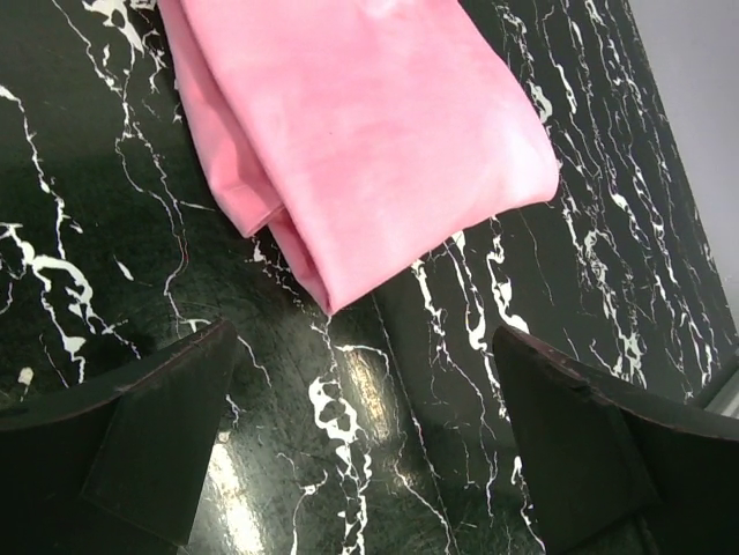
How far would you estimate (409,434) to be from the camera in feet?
0.942

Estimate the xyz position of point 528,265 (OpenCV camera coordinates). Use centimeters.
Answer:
(13.1, -1.4, 37.6)

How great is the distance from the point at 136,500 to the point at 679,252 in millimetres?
605

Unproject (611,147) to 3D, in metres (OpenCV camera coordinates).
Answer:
(0.258, -0.144, 0.480)

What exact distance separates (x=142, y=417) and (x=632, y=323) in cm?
47.2

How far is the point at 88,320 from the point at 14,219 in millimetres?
54

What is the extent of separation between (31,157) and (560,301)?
37.8 centimetres

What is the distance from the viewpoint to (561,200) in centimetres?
41.5

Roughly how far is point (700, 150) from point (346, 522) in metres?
0.619

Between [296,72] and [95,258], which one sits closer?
[95,258]

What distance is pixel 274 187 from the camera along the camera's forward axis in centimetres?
22.8

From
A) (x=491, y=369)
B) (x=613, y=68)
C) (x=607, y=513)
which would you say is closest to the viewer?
(x=607, y=513)

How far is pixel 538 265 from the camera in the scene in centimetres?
38.3

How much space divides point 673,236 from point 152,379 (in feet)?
1.950

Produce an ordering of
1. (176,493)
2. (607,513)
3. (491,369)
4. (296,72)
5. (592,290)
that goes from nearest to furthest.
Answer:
1. (607,513)
2. (176,493)
3. (296,72)
4. (491,369)
5. (592,290)

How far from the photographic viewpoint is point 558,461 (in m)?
0.100

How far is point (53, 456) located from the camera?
0.065 metres

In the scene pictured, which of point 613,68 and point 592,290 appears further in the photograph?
point 613,68

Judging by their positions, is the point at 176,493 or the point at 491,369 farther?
the point at 491,369

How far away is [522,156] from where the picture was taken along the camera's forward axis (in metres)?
0.305

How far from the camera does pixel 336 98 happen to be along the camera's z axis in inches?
9.85

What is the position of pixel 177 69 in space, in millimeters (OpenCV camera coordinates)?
(-104, -113, 239)

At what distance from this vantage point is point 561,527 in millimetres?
98
